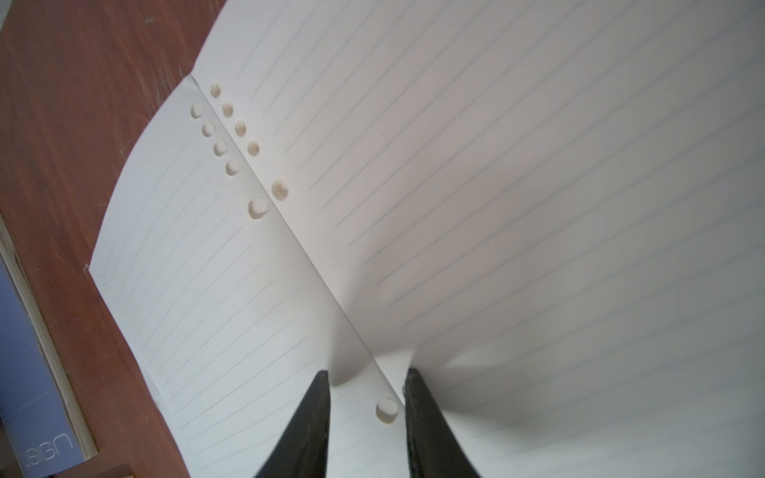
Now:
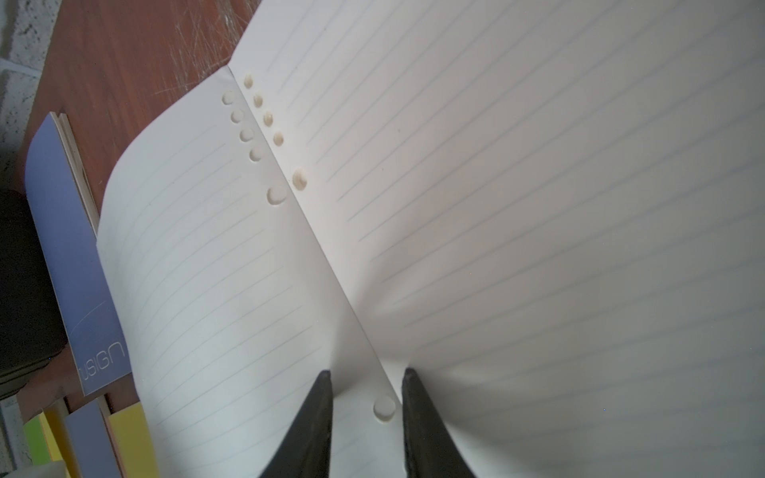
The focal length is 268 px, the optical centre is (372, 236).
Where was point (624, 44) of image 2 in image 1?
[481, 289]
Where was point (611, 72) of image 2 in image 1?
[474, 305]
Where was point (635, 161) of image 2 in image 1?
[491, 368]
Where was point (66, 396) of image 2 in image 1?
out of view
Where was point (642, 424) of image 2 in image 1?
out of view
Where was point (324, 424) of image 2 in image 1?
on the gripper
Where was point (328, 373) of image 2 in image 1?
on the gripper
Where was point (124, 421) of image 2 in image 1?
out of view
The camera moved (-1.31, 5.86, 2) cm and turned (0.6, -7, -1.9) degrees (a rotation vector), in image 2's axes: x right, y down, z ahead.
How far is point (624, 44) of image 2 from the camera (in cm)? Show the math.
In image 1: (481, 289)
Lens distortion: small, but non-square pixels can throw off triangulation
Depth by eye ~ 6.1 cm
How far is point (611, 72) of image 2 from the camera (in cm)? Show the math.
In image 1: (474, 305)
Lens distortion: small, but non-square pixels can throw off triangulation
Depth by eye ~ 6.2 cm
